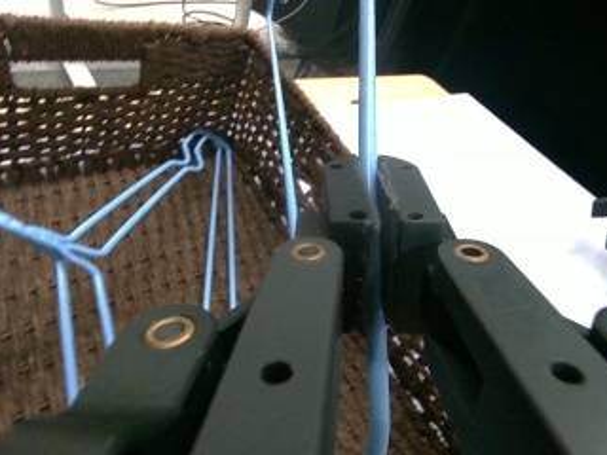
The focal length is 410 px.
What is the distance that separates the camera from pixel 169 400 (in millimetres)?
52

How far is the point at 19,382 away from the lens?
0.756 ft

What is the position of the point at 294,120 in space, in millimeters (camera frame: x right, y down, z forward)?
(-6, -84, 322)

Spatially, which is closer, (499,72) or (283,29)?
(499,72)

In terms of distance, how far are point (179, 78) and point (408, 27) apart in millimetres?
1401

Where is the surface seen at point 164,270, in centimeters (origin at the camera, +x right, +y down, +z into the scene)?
(-9.9, 3.1, 30.3)

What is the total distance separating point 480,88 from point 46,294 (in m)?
1.368

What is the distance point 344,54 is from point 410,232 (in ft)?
6.379

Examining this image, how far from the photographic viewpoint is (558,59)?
107.2 centimetres

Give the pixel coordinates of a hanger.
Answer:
(368, 122)

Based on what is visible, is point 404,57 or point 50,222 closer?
point 50,222

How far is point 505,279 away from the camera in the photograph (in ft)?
0.225

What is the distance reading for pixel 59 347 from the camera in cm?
24.7

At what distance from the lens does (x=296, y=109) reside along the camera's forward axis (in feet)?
1.043

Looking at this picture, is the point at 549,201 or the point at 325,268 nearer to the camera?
the point at 325,268

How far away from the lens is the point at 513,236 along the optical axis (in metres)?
0.474

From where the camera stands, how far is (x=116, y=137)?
1.154 ft

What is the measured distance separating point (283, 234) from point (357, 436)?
170mm
